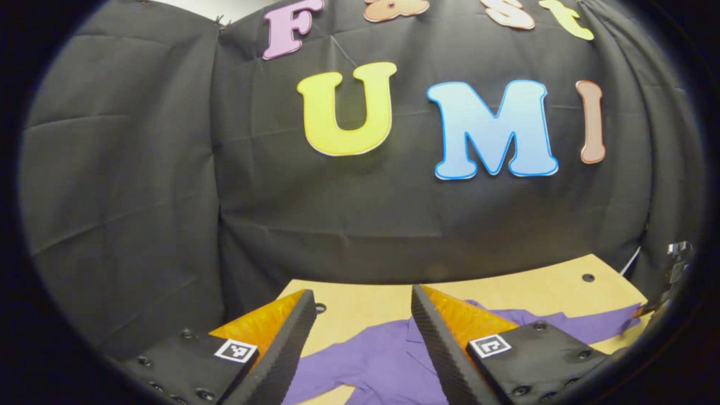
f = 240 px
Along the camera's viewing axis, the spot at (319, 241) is 0.782 m out.
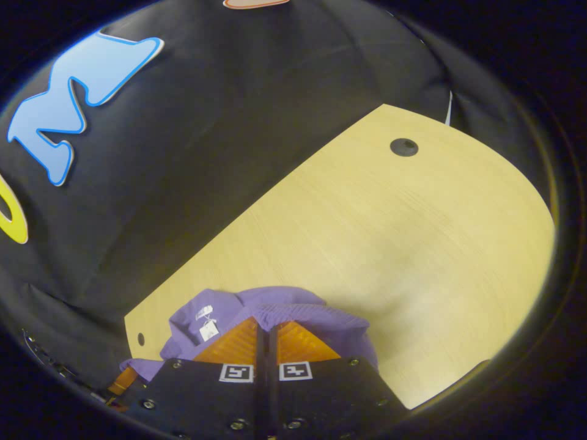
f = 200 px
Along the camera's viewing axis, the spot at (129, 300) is 0.441 m out.
